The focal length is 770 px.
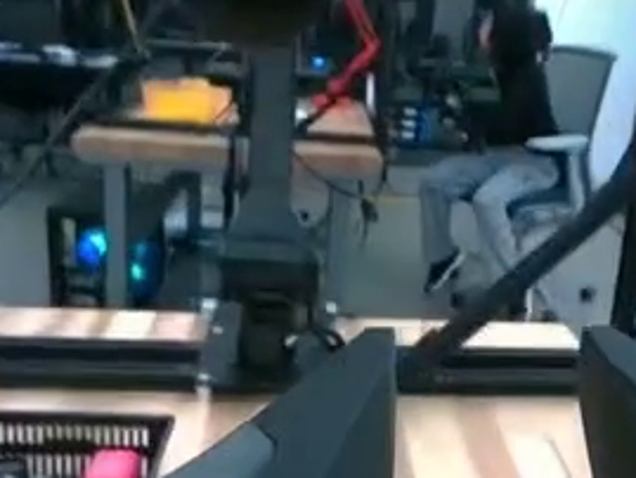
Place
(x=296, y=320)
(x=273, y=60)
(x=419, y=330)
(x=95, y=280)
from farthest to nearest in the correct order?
(x=95, y=280)
(x=419, y=330)
(x=296, y=320)
(x=273, y=60)

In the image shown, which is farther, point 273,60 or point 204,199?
point 204,199

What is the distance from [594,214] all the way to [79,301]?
219.6 centimetres

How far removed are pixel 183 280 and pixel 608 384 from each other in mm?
2750

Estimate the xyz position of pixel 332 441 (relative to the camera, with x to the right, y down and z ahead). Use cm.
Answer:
(0.2, 1.9, 7.2)

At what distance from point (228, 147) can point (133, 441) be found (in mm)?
1447

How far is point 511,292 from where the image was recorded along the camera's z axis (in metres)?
0.730

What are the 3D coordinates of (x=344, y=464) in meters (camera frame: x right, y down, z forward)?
(0.003, 0.020, 0.069)

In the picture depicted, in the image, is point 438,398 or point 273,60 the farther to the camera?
point 438,398

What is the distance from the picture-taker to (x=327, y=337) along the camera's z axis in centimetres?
78.4

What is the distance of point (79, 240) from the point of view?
8.485ft

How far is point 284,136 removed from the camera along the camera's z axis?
26.95 inches

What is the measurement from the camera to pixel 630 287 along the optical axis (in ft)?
2.320

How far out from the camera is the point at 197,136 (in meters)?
2.041

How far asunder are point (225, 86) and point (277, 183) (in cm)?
181.1

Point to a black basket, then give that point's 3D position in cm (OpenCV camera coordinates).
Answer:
[39,460], at (-19.7, 15.9, 58.3)

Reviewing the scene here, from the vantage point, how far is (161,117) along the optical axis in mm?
2178

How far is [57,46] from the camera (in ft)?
14.457
